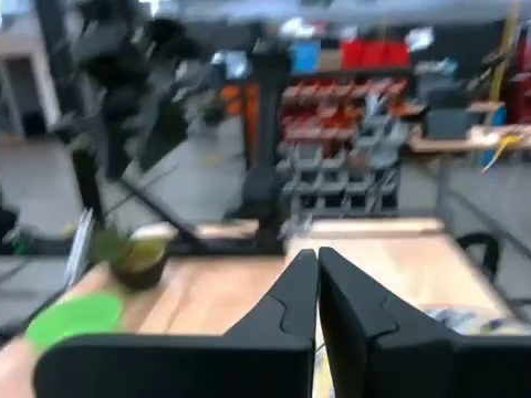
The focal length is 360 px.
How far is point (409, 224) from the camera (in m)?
0.866
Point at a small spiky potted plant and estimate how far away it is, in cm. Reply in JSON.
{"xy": [135, 255], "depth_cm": 58.9}
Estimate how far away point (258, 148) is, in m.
0.698
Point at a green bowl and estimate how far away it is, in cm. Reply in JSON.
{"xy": [85, 315], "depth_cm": 52.1}
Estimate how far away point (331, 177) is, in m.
2.478
